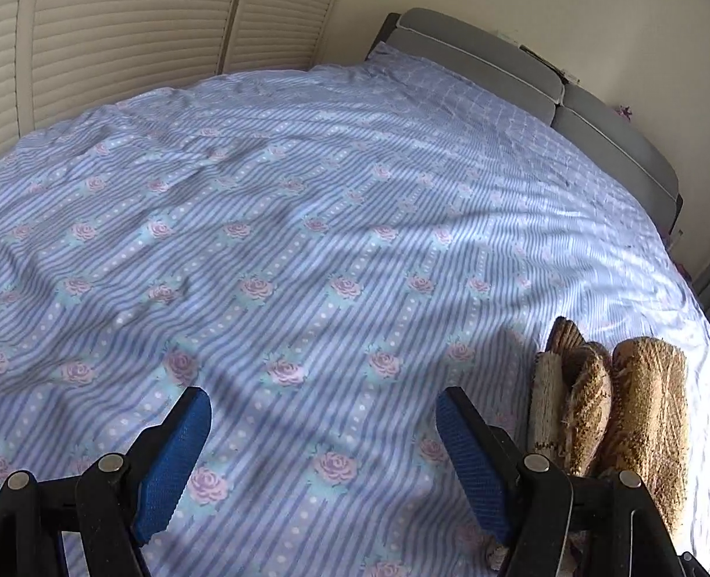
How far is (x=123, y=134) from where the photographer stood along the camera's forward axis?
327 mm

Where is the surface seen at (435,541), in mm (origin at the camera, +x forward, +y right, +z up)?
(162, 49, -142)

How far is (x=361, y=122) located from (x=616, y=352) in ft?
1.65

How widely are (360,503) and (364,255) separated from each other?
0.20 m

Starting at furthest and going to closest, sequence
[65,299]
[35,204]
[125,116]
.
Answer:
[125,116]
[35,204]
[65,299]

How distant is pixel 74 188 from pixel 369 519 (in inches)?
14.30

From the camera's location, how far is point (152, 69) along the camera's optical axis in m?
0.93

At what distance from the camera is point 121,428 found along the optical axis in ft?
0.48

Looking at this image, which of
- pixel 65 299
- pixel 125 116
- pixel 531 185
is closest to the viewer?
pixel 65 299

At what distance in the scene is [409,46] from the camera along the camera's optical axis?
1461mm

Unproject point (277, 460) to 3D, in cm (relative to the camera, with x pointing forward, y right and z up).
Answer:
(17.0, -3.9, -9.1)

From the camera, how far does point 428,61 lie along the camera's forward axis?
140.5 centimetres

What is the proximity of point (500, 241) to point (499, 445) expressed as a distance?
381 millimetres

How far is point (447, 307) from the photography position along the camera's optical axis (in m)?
0.29

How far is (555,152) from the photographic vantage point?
1137 millimetres

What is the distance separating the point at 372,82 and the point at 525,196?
64.9 centimetres

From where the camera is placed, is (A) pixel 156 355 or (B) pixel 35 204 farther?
(B) pixel 35 204

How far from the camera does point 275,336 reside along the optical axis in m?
0.22

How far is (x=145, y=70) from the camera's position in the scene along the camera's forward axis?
2.952ft

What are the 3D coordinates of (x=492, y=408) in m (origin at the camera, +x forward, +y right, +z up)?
(0.240, 0.103, -0.087)

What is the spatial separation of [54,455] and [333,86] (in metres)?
0.83

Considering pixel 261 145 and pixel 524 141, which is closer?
pixel 261 145

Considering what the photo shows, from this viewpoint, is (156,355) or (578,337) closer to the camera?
(156,355)
